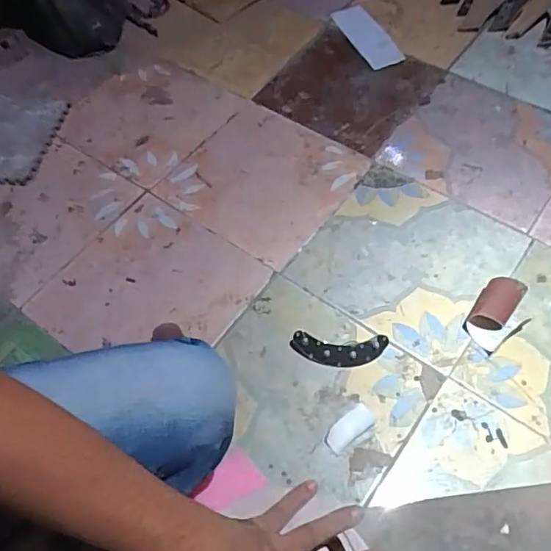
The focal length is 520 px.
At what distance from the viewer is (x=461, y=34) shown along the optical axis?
146.3 cm

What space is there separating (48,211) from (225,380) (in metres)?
0.99

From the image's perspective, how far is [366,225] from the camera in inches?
46.82

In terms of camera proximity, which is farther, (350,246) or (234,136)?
(234,136)

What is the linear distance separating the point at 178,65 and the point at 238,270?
70.9 centimetres

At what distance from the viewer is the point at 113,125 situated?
54.93 inches

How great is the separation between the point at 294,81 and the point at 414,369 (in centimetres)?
85.9

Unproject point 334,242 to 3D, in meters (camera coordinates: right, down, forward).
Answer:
(0.133, -0.075, 1.176)

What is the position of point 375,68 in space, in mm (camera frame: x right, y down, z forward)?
(275, -567, 1433)

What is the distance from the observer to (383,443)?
3.107 ft

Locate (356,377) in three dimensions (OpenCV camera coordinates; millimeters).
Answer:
(156, 197, 1005)

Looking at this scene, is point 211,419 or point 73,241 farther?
point 73,241

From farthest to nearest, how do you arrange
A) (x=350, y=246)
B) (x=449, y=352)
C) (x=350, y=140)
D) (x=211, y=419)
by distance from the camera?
(x=350, y=140) → (x=350, y=246) → (x=449, y=352) → (x=211, y=419)

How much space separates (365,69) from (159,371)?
1237mm

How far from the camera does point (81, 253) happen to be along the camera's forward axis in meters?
1.18

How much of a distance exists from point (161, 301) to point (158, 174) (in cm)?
36.0

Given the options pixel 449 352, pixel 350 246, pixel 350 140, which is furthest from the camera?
pixel 350 140

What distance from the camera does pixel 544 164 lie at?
48.33 inches

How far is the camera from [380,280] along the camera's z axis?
1.10 m

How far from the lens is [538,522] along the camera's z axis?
50.0cm

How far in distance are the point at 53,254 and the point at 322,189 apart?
63.9cm

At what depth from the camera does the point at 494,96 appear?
1349mm
